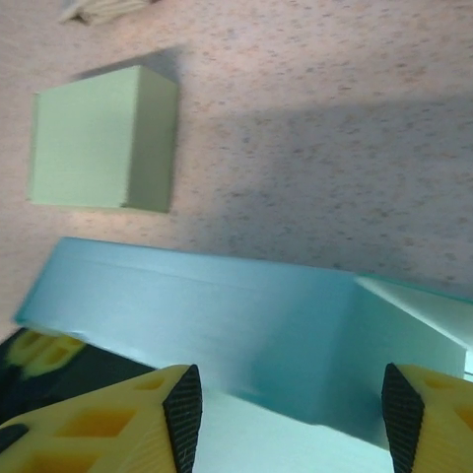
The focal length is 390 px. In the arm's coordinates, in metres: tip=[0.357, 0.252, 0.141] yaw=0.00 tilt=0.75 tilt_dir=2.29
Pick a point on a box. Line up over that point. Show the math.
Box: at (265, 326)
Where the gripper would land: (294, 382)
Gap right in the image ≈ -0.013 m
Gap up in the image ≈ 0.012 m
Image right, in the arm's axes = (cos(yaw), sin(yaw)) = (cos(0.00), sin(0.00)) = (1.000, 0.000)
Image up, in the arm's axes = (-sin(yaw), cos(yaw)) = (0.000, 1.000)
Move = gap right * image right + gap up * image up = -0.013 * (1.000, 0.000) + 0.012 * (0.000, 1.000) = (-0.013, 0.012) m
New position = tip + move = (0.357, 0.252) + (-0.013, 0.012) = (0.344, 0.264) m
Distance to move = sqrt((-0.013)^2 + 0.012^2) = 0.018 m
Lined up already (within 0.02 m)? 0.018 < 0.02, so yes
